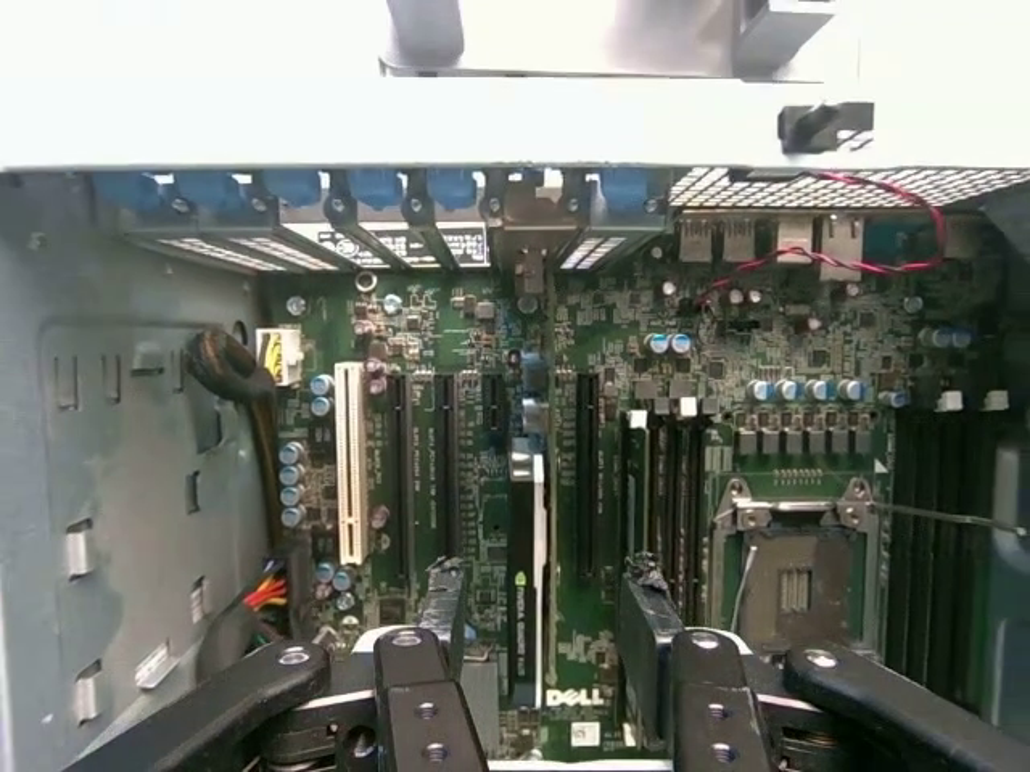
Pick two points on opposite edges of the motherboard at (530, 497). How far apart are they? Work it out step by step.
Physical span ≈ 27.4 cm
Edge pixels: (281, 515), (895, 473)
Span in the image = √((895 − 281)² + (515 − 473)²) = 615 px
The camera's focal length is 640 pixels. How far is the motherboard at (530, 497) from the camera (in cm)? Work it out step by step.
Depth = focal length × physical span / span in the image = 640 × 27.4 / 615 = 28.5 cm
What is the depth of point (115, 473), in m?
0.176
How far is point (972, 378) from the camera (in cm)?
27.8
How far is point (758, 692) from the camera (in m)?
0.092
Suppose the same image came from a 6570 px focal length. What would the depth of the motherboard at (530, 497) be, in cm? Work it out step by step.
Depth = focal length × physical span / span in the image = 6570 × 27.4 / 615 = 292.7 cm
